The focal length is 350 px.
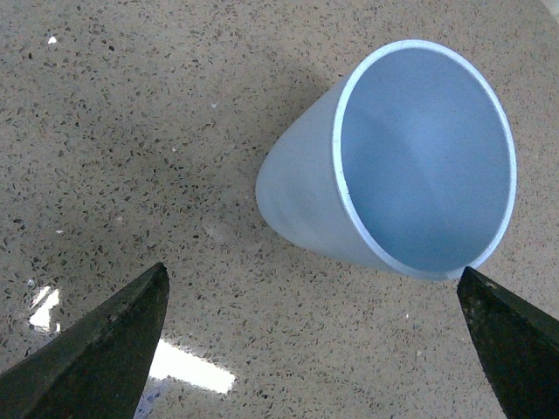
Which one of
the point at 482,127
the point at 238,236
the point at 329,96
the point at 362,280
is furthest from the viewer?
the point at 362,280

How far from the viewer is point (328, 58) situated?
22.0cm

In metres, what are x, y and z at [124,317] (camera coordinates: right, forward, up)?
(-0.034, 0.076, -0.023)

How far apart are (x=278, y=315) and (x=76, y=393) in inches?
5.53

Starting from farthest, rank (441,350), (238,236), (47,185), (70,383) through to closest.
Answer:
(441,350) > (238,236) > (47,185) > (70,383)

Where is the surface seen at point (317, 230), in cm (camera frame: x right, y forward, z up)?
(1.3, 12.1, -0.5)

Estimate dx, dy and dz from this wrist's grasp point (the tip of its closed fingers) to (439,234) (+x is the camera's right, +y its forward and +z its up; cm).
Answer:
(5.2, 3.3, 1.1)

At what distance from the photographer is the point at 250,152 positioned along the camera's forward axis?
0.194 metres

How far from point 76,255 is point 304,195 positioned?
0.111 m

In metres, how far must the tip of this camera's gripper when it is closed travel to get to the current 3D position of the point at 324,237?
0.022

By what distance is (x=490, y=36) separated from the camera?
0.292 meters

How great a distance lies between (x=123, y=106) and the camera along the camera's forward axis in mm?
169

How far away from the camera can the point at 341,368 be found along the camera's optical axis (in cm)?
21.1

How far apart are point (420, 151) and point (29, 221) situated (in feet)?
0.573

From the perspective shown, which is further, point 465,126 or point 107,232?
point 107,232

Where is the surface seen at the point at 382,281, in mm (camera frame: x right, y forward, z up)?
(67, 227, -43)

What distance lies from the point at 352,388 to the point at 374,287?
0.063 metres

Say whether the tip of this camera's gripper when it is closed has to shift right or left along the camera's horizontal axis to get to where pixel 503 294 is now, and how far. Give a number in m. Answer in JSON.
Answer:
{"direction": "right", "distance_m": 0.046}

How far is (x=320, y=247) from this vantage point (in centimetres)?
13.5

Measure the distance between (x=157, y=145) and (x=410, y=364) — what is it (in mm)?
210

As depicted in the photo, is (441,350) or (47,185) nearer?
(47,185)

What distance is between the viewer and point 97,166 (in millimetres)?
163

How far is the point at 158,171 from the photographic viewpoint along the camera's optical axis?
174 mm

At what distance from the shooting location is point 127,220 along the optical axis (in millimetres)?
167

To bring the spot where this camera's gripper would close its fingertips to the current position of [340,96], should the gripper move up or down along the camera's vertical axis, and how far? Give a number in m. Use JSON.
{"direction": "up", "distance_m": 0.051}

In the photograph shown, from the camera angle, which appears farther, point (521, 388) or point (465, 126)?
point (465, 126)
